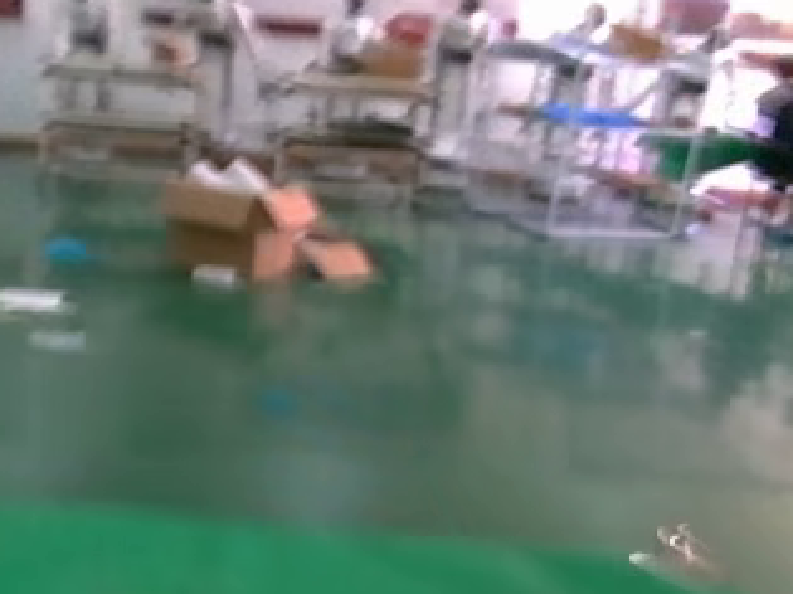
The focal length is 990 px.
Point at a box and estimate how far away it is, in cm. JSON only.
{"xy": [222, 227], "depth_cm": 437.4}
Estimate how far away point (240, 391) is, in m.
3.20
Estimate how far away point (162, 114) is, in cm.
631.1
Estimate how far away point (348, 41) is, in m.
6.13
